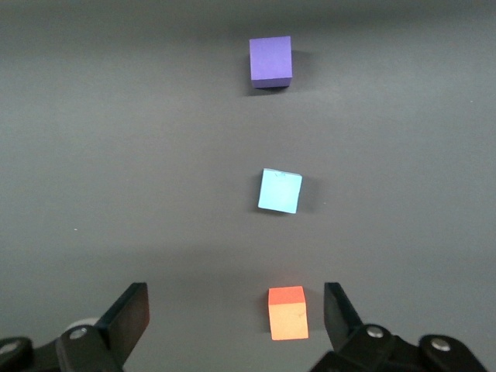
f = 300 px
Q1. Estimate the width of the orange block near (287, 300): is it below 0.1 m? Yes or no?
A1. yes

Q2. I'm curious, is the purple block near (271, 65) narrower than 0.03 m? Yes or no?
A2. no

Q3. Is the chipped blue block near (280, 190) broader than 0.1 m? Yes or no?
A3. no

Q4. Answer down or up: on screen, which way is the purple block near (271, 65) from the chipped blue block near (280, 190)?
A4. up

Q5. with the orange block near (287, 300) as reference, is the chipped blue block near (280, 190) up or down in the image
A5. up

